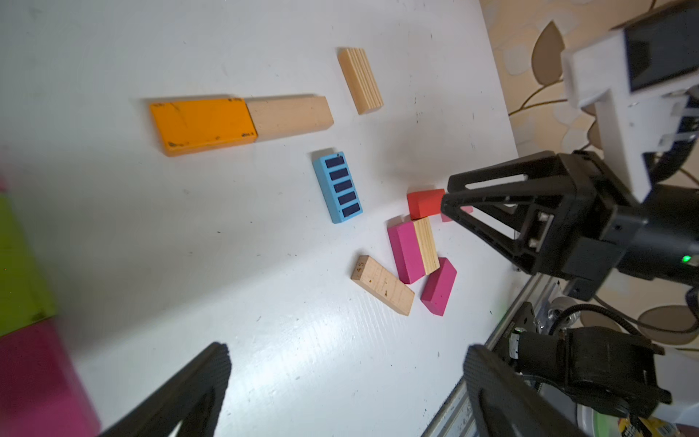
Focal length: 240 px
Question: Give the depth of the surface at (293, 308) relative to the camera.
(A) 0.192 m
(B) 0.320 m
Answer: A

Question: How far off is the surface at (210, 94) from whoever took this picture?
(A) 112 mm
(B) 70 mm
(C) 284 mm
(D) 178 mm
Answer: D

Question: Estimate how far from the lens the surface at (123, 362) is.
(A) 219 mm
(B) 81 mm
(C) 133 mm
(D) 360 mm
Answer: C

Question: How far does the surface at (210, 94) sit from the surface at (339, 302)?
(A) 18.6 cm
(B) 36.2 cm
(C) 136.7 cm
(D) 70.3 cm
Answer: A

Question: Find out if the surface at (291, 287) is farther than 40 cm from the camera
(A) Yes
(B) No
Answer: B

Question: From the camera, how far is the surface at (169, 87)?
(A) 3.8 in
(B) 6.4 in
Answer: B

